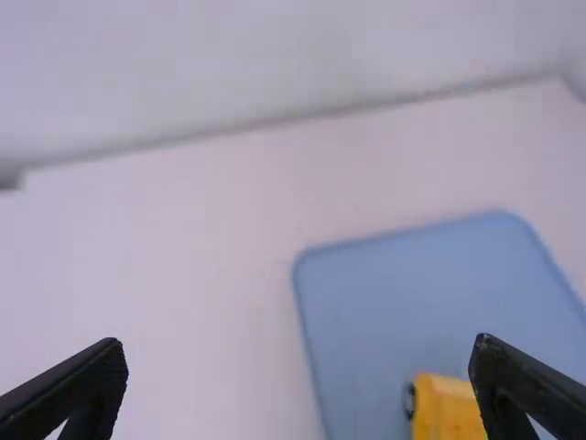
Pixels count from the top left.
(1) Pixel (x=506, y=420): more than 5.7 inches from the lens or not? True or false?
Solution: false
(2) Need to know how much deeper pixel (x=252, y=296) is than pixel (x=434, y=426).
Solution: 4.3 inches
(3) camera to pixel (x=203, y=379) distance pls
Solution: 13.8 inches
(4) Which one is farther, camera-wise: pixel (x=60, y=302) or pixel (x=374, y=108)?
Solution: pixel (x=374, y=108)
